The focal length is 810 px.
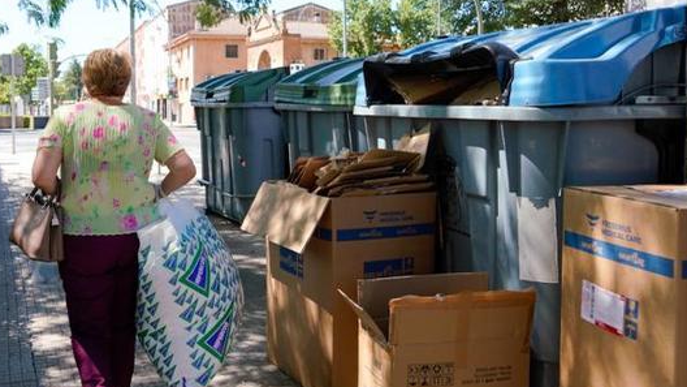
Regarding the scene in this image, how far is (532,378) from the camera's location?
152 inches

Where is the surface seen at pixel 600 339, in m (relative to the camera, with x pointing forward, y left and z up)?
(3.07, -0.93, -0.53)

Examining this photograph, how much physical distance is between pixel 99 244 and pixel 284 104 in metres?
5.15

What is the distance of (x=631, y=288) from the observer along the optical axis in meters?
2.88

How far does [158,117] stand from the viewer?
12.4 ft

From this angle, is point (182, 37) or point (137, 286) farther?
point (182, 37)

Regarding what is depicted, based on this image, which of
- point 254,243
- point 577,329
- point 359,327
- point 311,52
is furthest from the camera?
point 311,52

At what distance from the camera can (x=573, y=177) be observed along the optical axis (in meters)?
3.61

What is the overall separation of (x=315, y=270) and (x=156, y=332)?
2.85ft

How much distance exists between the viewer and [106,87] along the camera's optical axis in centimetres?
361

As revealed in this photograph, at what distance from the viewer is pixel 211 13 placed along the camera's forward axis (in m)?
8.45

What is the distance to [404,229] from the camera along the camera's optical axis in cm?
410

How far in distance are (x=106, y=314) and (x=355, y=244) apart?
1217mm

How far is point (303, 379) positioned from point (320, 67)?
4.84m

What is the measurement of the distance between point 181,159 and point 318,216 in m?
0.70

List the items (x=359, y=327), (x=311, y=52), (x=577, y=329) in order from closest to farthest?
(x=577, y=329), (x=359, y=327), (x=311, y=52)

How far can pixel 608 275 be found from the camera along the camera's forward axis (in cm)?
300

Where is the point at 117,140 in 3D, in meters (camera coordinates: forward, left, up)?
(3.52, 0.99, 0.23)

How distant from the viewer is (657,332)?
277 centimetres

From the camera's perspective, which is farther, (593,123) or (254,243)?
(254,243)

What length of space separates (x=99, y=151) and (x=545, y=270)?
2.03 m

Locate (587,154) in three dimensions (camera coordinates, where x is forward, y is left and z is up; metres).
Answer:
(3.64, -1.06, 0.17)

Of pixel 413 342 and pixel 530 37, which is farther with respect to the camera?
pixel 530 37
